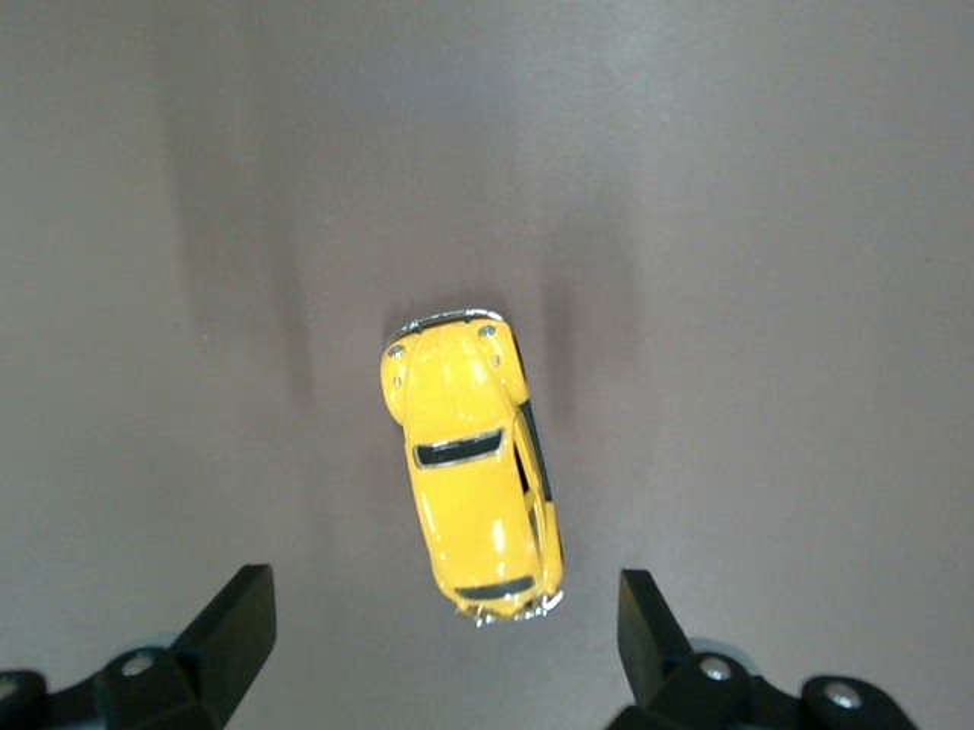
* **sideways and up-down gripper shift to the car at pixel (469, 478):** right by 0 cm and up by 2 cm
